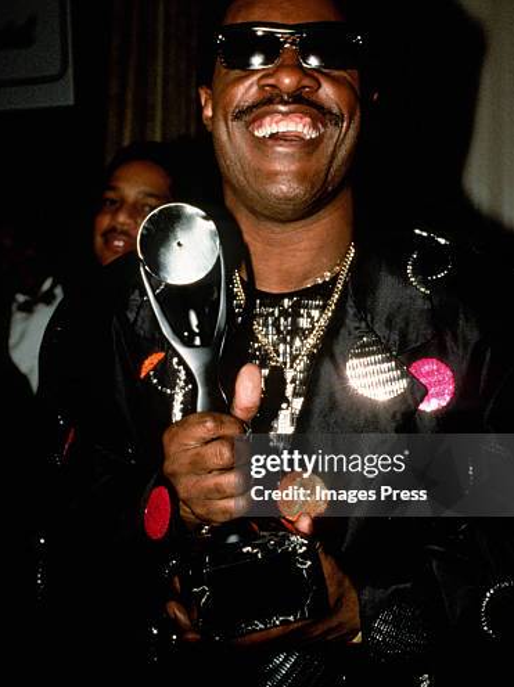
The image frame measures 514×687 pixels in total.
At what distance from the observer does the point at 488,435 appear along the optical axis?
122 cm

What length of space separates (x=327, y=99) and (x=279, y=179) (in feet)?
0.57

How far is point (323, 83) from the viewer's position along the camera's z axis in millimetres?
1359

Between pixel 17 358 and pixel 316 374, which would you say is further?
pixel 17 358

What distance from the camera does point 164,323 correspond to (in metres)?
1.02

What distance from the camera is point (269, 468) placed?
120cm

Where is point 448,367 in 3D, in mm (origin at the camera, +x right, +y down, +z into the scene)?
(326, 41, 1292)

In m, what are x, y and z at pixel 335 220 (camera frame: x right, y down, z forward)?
(0.15, -0.24, 1.45)

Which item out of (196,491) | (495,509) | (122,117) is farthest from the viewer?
(122,117)

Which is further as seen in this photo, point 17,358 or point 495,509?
point 17,358

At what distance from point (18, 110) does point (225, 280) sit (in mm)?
3233

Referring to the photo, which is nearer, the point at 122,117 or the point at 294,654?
the point at 294,654

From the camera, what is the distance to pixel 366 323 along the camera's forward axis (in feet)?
4.50

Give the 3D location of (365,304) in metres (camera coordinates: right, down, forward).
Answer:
(0.20, -0.07, 1.38)

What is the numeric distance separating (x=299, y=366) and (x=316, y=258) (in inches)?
8.6

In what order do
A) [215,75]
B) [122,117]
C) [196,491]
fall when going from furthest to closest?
1. [122,117]
2. [215,75]
3. [196,491]

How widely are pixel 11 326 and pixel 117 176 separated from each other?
2.32ft

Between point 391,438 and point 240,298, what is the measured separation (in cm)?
38

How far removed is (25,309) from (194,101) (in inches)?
52.6

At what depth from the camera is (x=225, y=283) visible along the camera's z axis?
1042mm

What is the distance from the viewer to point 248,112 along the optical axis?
1.37m

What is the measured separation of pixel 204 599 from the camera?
100 centimetres

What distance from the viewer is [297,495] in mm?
1208
